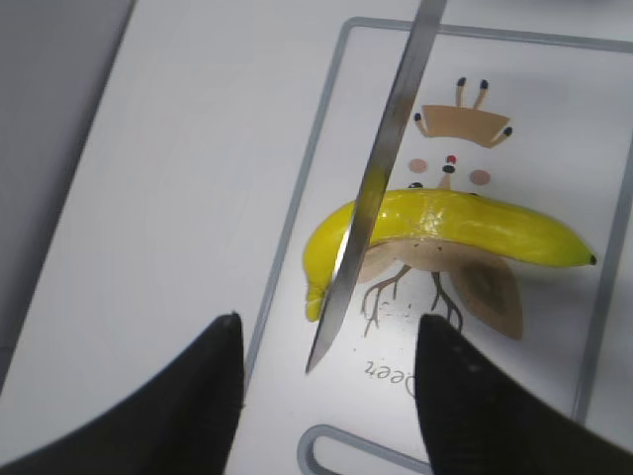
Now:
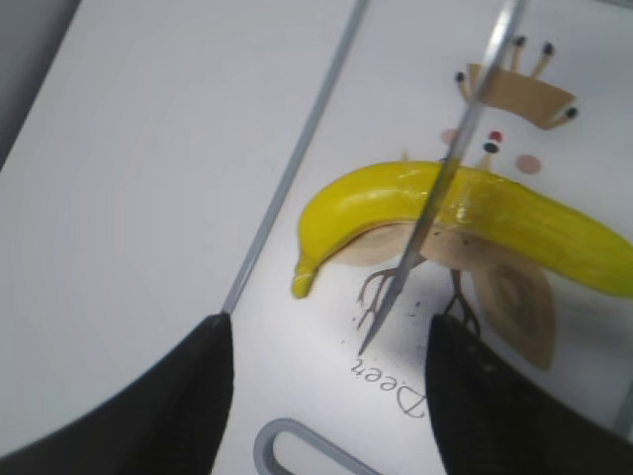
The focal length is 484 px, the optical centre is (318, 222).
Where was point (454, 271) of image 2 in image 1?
[434, 273]
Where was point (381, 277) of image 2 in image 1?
[376, 289]
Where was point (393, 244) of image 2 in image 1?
[382, 261]
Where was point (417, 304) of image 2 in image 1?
[409, 306]
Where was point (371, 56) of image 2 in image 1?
[338, 111]
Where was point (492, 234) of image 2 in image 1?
[456, 238]
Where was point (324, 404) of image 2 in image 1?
[348, 404]
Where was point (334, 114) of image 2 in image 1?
[316, 161]
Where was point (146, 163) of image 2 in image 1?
[167, 228]
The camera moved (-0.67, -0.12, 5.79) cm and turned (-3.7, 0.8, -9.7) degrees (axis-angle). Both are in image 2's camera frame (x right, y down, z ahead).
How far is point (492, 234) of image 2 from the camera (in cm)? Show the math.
Match in image 1: (456, 238)
Lens distortion: small
Corrected for the turn = (456, 238) rotated by (3.7, -0.8, 9.7) degrees = (447, 229)
Parallax in x = 447 - 492 = -45 px
Pixels from centre = 447 - 318 = 129 px
Depth = (focal length * move right - pixels from centre * move ahead) / parallax = (484 * (-0.67) - 129 * 5.79) / (-45) = (-324.28 - 746.91) / (-45) = -1071.19 / (-45) = 23.8 cm
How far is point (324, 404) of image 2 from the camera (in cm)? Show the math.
Match in image 1: (348, 404)
Lens distortion: small
Corrected for the turn = (348, 404) rotated by (3.7, -0.8, 9.7) degrees = (313, 371)
Parallax in y = 371 - 404 = -33 px
Pixels from centre = 371 - 222 = 149 px
Depth = (focal length * move down - pixels from centre * move ahead) / parallax = (484 * (-0.12) - 149 * 5.79) / (-33) = (-58.08 - 862.71) / (-33) = -920.79 / (-33) = 27.9 cm
